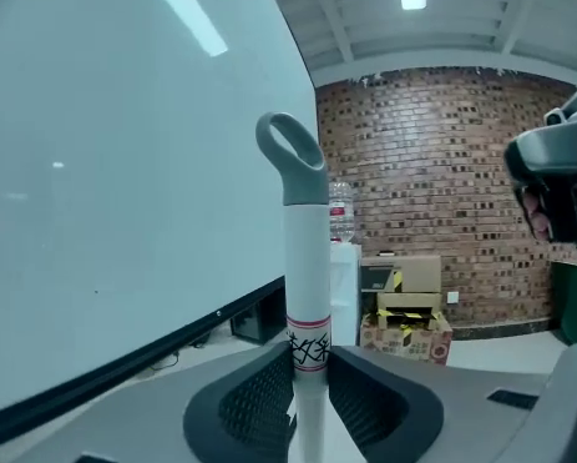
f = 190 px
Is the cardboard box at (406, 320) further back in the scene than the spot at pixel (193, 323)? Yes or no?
yes
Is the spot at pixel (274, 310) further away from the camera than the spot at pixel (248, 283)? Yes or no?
yes
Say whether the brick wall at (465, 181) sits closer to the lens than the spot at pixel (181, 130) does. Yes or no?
no
